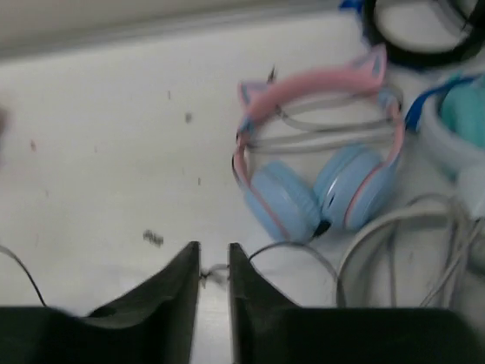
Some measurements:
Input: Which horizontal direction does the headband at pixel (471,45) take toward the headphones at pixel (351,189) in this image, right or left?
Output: left
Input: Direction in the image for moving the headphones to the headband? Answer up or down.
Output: up
